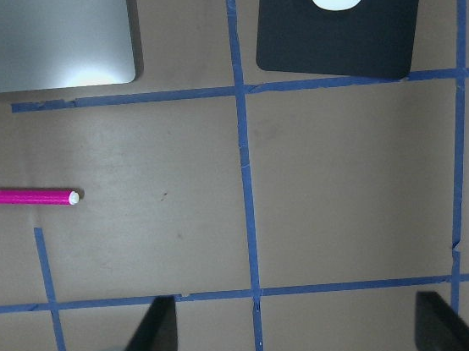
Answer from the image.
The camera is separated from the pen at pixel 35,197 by 433 millimeters.
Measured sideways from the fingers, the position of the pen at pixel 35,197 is 267 millimeters left.
